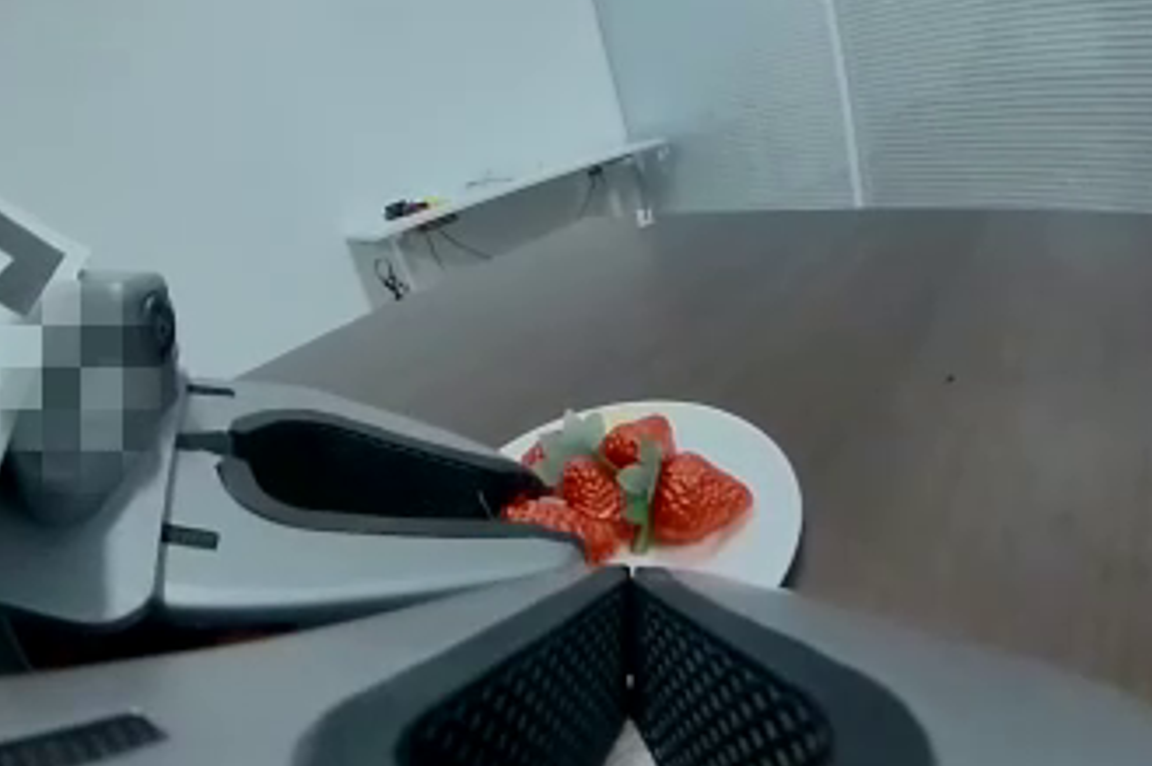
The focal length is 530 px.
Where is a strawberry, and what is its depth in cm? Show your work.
Pixel: (698, 498)
Endpoints: (677, 544), (716, 466)
Apparent size = sqrt((716 - 677)**2 + (544 - 466)**2) = 87 px
True size ~ 3.1 cm
Depth = focal length * true size / apparent size = 530 * 3.1 / 87 = 18.9 cm
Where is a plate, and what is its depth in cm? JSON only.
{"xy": [754, 550], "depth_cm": 16.8}
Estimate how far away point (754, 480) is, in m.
0.196
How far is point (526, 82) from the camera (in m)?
2.178
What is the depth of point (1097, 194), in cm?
105.3
